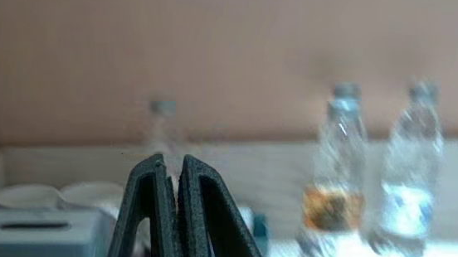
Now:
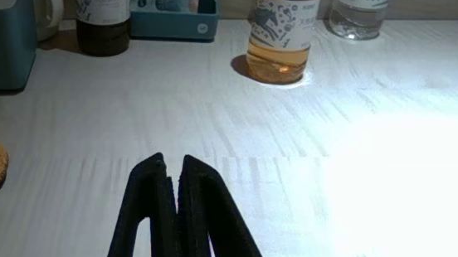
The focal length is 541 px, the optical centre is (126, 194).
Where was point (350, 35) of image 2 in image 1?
[396, 256]
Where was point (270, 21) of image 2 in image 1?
[315, 250]
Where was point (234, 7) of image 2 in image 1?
[284, 231]
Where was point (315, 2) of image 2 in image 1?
[355, 232]
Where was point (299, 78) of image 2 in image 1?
out of view
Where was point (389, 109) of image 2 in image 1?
out of view
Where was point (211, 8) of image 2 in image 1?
[262, 233]
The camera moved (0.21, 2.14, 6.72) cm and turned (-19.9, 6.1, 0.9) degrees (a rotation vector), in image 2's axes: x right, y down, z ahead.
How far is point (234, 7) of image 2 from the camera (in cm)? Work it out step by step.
Same point in image 1: (284, 231)
Lens distortion: small
With the camera's turn undone = (284, 231) rotated by (19.9, -6.1, -0.9) degrees = (226, 38)
Disparity in y = 38 - 7 = 31 px
Pixels from centre = 38 - 194 = -156 px
Depth = (focal length * move down - pixels from centre * move ahead) / disparity = (541 * 2.14 - (-156) * 6.72) / 31 = (1157.74 - (-1048.32)) / 31 = 2206.06 / 31 = 71.2 cm
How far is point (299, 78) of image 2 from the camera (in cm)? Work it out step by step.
Same point in image 1: out of view, so can't triangulate
Depth by eye: about 57.9 cm
